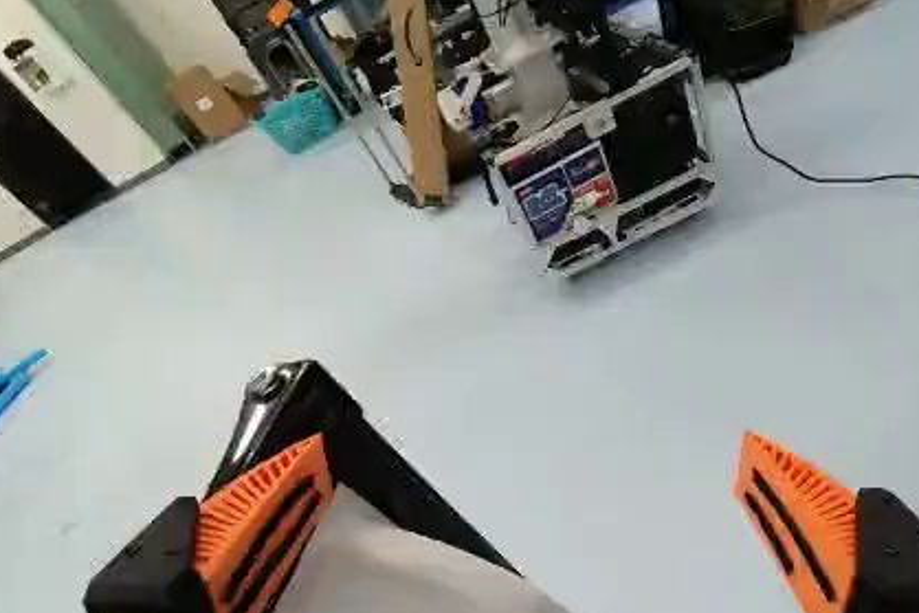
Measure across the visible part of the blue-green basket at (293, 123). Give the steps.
Physical span ≈ 48.3 cm
Edge pixels: (272, 137), (328, 102)
Apparent span = √((328 − 272)² + (137 − 102)²) = 66 px
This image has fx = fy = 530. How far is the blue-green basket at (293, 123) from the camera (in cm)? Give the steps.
Depth = focal length × physical span ÷ apparent span = 530 × 48.3 ÷ 66 = 387.9 cm
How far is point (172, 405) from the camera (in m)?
1.977
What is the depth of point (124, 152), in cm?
567.8
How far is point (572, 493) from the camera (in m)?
1.065
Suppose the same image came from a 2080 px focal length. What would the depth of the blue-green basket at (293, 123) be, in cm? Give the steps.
Depth = focal length × physical span ÷ apparent span = 2080 × 48.3 ÷ 66 = 1522.2 cm
